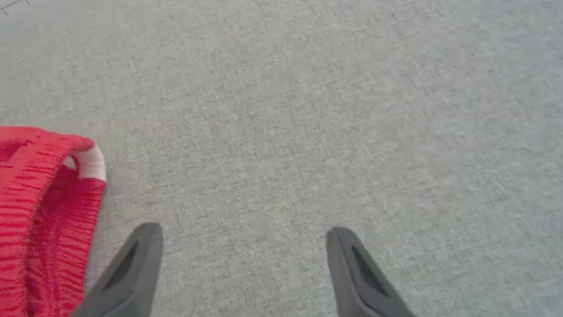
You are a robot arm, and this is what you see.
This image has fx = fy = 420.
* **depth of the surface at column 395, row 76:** 7.6 inches.
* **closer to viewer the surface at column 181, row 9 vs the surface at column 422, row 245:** The surface at column 422, row 245.
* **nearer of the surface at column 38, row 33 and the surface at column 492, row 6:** The surface at column 492, row 6.
